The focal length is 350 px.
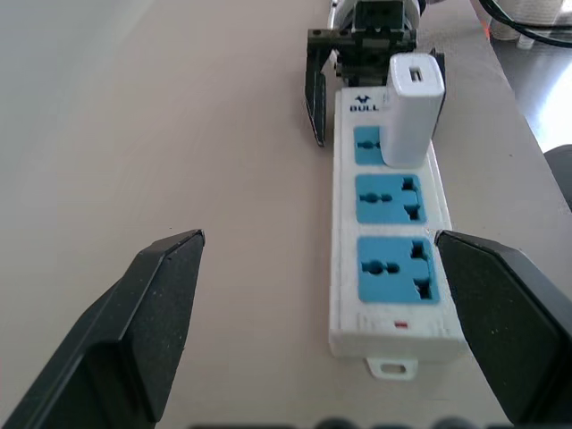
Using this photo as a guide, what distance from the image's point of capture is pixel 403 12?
0.245m

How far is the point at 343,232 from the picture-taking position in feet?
0.543

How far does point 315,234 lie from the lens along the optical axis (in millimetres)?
207

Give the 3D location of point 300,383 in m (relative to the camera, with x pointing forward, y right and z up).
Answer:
(0.159, 0.007, -0.076)

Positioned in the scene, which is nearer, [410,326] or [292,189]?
[410,326]

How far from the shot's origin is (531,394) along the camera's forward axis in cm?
6.5

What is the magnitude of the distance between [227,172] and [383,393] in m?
0.165

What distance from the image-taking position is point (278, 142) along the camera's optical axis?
0.257 m

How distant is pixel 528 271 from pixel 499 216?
5.88 inches

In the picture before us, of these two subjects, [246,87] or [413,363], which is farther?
[246,87]

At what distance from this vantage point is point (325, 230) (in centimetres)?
20.9

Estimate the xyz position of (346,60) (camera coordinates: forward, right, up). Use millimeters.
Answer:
(260, 45, 115)

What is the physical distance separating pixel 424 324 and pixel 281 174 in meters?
0.137

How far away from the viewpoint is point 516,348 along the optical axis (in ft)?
0.224

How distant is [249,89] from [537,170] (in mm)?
220

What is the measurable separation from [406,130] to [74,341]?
154mm

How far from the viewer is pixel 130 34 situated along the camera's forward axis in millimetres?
390

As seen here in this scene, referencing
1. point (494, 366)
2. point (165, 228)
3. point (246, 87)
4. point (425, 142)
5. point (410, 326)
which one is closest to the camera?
point (494, 366)

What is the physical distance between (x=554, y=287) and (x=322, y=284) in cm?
12.7

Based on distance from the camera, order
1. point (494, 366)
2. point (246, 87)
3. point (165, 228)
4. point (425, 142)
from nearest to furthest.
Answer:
point (494, 366)
point (425, 142)
point (165, 228)
point (246, 87)

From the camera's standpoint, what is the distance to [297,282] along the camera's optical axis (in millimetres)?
189

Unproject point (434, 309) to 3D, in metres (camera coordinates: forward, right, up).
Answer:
(0.138, 0.059, -0.037)

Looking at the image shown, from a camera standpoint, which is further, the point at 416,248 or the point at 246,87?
the point at 246,87
